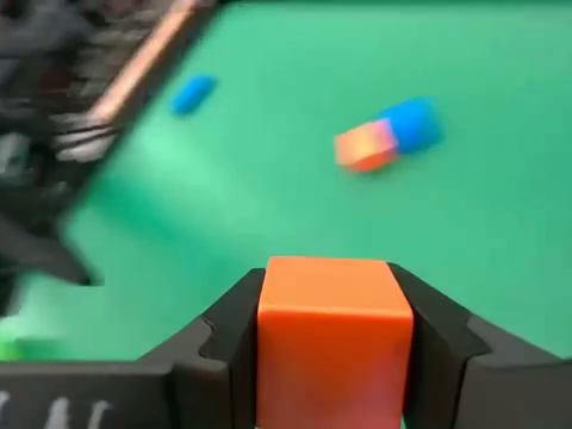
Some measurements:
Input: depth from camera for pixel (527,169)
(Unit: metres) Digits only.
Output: 0.223
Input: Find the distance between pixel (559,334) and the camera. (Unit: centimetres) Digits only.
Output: 18.0
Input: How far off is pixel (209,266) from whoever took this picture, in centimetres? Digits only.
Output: 33.9
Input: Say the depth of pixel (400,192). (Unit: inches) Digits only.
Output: 10.4
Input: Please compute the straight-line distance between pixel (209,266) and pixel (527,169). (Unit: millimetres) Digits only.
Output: 249
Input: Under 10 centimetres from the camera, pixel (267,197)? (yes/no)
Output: no
